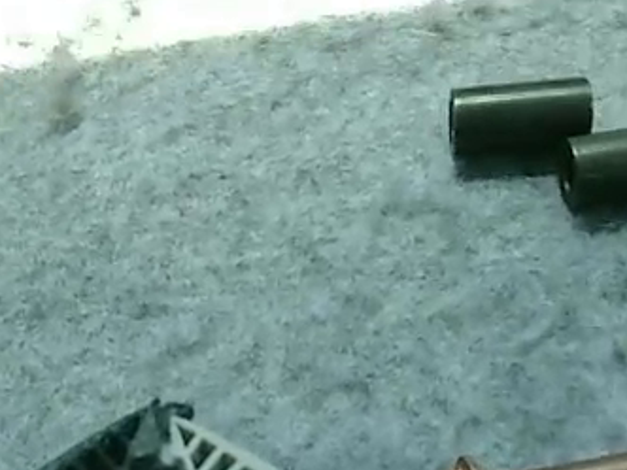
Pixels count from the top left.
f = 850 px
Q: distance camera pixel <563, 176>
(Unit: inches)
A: 9.1 in
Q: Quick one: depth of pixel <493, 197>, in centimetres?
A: 23.5 cm
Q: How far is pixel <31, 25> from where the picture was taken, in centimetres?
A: 30.0 cm
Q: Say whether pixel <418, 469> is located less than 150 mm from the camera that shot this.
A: no
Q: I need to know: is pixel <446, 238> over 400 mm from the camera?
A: no
